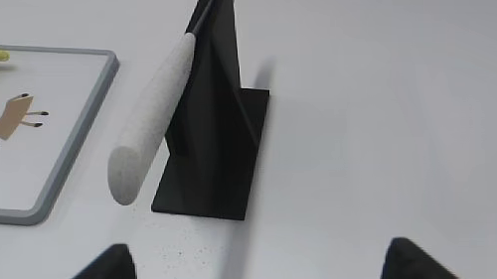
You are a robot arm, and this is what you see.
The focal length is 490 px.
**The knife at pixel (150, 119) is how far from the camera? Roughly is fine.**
Approx. 26 cm

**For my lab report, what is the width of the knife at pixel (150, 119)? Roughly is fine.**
Approx. 2 cm

